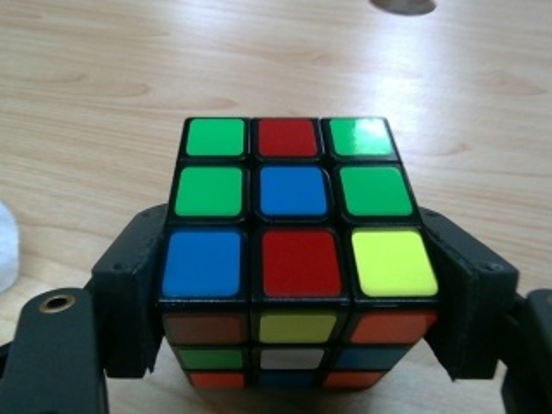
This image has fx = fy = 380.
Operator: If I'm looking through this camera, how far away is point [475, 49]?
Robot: Approx. 24.6 centimetres.
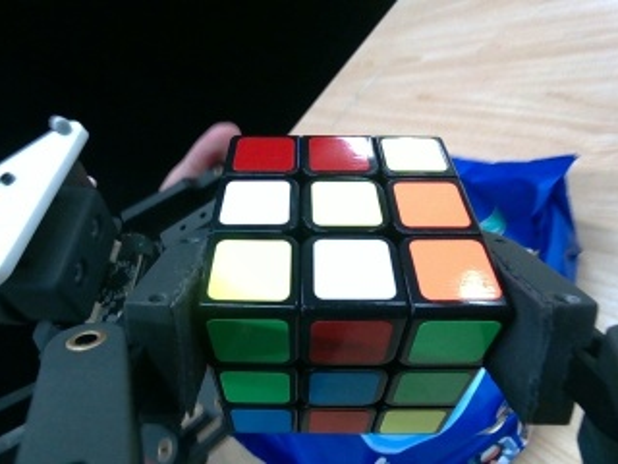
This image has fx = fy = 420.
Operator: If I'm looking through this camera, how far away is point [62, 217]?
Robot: Approx. 15.2 centimetres.
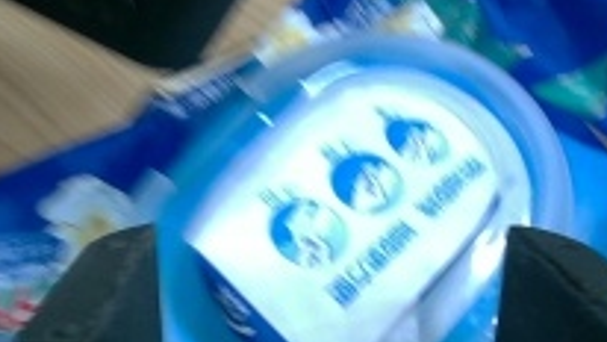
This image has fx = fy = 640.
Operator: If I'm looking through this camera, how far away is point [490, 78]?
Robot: Approx. 13.9 centimetres.
